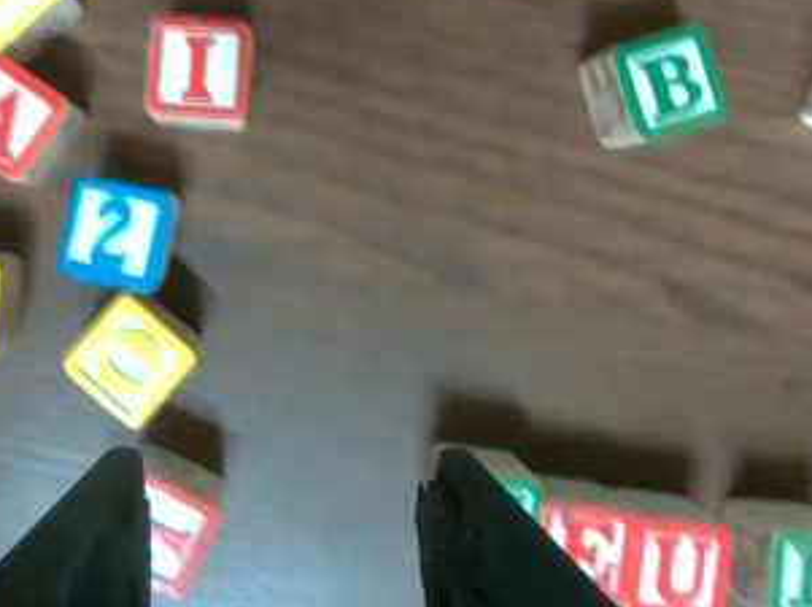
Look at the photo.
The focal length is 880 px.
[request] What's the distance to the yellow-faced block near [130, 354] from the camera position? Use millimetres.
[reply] approximately 262 mm
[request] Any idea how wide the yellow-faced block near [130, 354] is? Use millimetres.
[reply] approximately 31 mm
